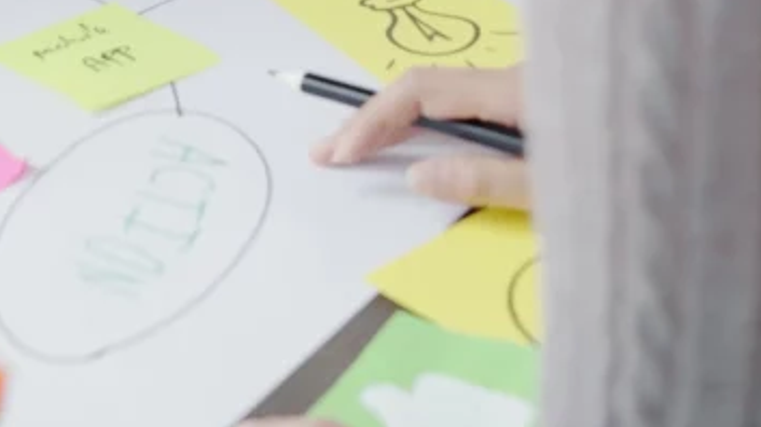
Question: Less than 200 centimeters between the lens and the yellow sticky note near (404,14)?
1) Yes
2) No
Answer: 1

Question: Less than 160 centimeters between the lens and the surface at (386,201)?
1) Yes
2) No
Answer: 1

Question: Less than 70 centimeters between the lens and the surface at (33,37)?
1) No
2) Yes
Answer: 1

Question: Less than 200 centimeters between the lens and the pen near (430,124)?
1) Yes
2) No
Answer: 1

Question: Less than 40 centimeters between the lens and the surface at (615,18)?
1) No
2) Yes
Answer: 1

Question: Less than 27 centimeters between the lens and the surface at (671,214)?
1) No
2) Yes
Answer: 1

